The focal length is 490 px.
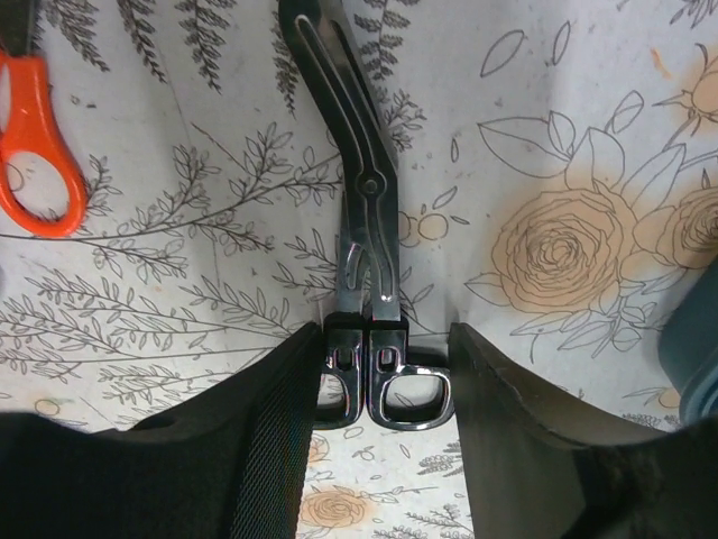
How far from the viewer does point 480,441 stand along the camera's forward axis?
0.094 meters

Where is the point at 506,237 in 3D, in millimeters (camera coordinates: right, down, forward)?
(41, -9, 133)

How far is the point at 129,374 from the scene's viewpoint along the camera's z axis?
0.165 meters

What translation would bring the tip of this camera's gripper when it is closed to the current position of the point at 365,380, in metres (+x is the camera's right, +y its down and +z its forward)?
(-0.006, 0.016, 0.007)

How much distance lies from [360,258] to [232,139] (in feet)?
0.147

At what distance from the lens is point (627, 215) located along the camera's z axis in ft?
0.419

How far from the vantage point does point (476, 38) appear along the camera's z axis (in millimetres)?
107

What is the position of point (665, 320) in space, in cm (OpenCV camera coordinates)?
(9.6, 1.6, 14.5)

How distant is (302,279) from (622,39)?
0.100 metres

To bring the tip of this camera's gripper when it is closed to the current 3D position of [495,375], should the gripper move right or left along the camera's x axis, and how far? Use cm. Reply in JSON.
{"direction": "right", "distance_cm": 2.0}

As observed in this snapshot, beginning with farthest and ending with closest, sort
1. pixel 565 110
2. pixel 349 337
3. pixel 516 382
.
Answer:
pixel 349 337
pixel 565 110
pixel 516 382

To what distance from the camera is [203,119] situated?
120 millimetres

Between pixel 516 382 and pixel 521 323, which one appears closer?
pixel 516 382

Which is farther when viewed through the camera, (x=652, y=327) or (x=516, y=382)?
(x=652, y=327)

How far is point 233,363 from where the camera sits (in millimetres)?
161

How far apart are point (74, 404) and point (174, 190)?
96 mm

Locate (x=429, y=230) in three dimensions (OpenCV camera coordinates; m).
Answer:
(0.019, -0.011, 0.133)

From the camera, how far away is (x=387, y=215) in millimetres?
127

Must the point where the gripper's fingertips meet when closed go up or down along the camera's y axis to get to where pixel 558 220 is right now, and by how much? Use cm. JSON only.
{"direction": "up", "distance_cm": 3.3}

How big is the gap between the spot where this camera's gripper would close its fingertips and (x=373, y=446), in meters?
0.055

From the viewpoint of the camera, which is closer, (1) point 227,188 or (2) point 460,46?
(2) point 460,46

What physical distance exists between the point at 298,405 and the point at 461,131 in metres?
0.076

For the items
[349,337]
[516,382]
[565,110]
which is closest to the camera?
[516,382]

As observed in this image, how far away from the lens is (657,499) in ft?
0.123

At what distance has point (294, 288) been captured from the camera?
0.474 feet

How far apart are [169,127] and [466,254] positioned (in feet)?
0.275

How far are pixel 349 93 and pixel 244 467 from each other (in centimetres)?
8.1
